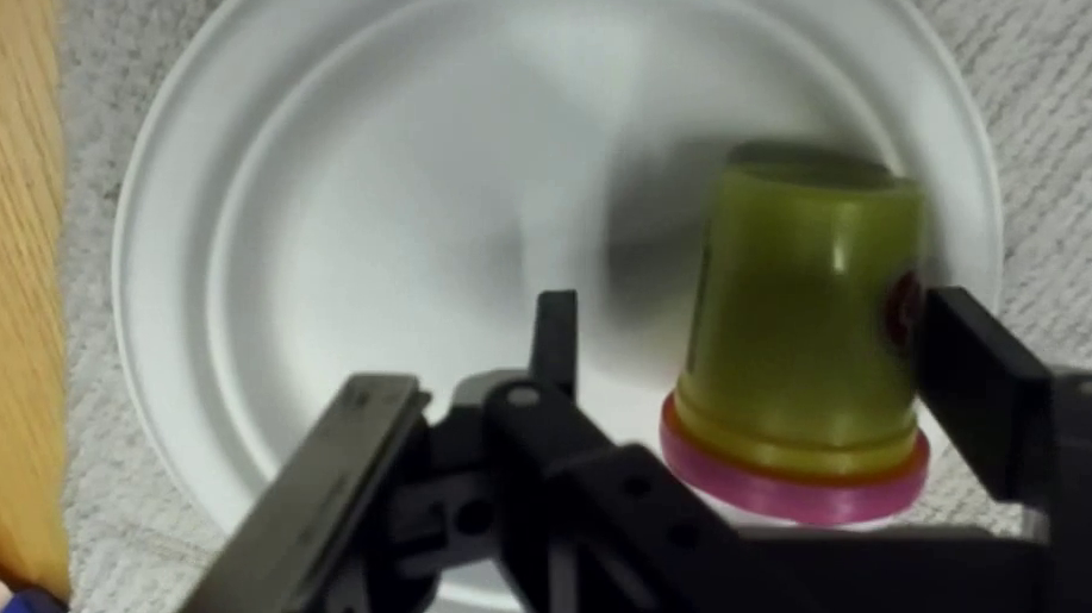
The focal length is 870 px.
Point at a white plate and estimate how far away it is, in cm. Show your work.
Position in the image: (459, 101)
Edges: (114, 245), (960, 77)
Size in the image = sqrt((960 - 114)^2 + (245 - 77)^2) = 863 px
Physical size: about 16.0 cm
Distance = focal length * physical size / size in the image = 870 * 16.0 / 863 = 16.1 cm
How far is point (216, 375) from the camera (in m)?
0.175
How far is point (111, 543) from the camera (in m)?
0.191
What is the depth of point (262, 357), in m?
0.178
